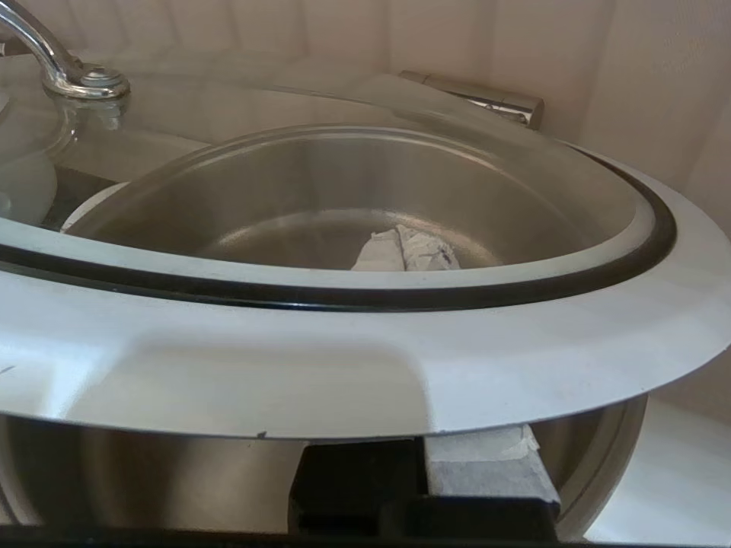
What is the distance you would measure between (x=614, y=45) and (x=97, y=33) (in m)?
0.50

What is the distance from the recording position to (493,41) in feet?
1.11

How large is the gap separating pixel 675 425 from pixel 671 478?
24 mm

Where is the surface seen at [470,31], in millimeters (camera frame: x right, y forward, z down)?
(72, 341, -169)

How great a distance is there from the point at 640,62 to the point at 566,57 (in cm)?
4.4

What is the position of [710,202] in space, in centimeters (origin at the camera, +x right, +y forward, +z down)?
(23.4, 33.4, -4.9)

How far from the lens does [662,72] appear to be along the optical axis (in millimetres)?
296

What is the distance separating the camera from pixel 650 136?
1.069ft

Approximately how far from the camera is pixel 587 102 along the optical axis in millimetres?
332

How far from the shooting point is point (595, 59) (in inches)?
12.26

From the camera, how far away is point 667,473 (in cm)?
18.9

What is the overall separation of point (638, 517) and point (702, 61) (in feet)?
0.83

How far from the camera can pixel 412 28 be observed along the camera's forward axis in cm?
35.9

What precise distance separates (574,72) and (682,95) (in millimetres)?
66

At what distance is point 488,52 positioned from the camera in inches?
13.58

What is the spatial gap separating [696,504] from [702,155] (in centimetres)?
23.1

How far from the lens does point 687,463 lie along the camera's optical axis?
0.19m

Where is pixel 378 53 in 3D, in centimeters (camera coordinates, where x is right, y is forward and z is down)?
(1.0, 38.5, -17.3)
